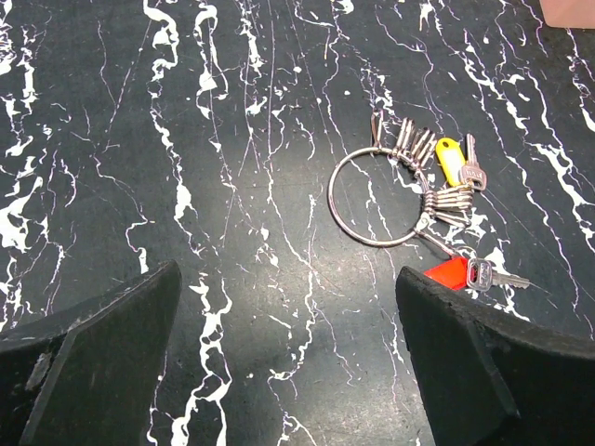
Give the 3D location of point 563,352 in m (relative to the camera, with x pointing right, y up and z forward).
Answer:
(0.046, -0.021, 0.061)

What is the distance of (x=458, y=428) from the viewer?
9.3cm

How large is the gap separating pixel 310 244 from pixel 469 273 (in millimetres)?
123

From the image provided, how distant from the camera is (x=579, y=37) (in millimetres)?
358

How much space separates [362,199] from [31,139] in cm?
26.7

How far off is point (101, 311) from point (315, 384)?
193 millimetres

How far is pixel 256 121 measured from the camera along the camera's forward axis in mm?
304

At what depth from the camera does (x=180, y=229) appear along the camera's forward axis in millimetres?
274

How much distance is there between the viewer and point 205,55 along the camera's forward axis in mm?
320

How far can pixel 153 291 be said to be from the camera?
4.73 inches

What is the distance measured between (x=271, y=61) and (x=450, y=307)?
0.941 ft

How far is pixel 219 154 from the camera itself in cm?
29.4

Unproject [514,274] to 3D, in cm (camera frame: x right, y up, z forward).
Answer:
(17.6, -3.8, 28.3)

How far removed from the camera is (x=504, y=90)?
1.092 feet

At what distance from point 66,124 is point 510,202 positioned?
37.0 centimetres

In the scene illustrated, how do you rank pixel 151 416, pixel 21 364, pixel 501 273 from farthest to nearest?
pixel 501 273 → pixel 151 416 → pixel 21 364

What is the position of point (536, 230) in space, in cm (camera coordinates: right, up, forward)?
(20.2, -0.4, 29.5)

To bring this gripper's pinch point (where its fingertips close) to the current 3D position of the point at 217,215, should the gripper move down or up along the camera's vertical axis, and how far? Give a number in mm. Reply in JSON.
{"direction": "up", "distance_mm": 27}

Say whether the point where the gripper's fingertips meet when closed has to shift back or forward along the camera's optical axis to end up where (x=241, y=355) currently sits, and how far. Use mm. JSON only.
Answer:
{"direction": "forward", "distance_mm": 103}

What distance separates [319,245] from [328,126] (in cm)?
10.4

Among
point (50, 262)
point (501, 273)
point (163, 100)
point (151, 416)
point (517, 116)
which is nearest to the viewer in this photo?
point (151, 416)

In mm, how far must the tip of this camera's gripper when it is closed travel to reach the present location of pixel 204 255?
135

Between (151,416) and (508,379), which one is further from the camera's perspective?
(151,416)

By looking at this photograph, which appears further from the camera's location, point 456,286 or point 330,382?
point 456,286

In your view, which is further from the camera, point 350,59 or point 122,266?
point 350,59

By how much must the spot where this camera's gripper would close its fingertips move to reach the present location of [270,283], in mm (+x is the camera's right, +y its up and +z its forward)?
(-13, -24, 118)

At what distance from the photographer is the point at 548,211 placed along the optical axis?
0.301 meters
